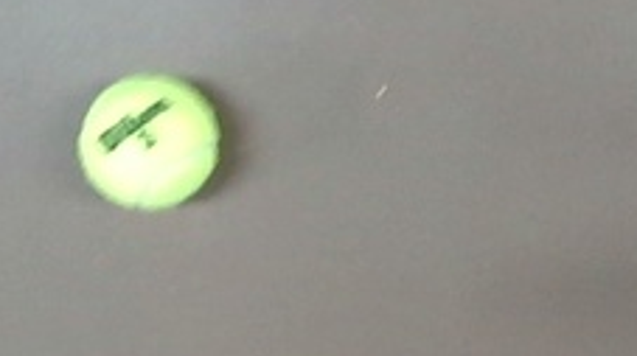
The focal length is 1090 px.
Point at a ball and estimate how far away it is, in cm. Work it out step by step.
Position in the image: (147, 144)
Opposite edges: (79, 141), (217, 141)
Apparent span = 217 - 79 = 138 px
Actual span ≈ 6.9 cm
Depth = focal length * actual span / apparent span = 1090 * 6.9 / 138 = 54.5 cm
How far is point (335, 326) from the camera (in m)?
0.613
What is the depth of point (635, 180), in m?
0.598
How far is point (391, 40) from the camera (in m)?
0.589
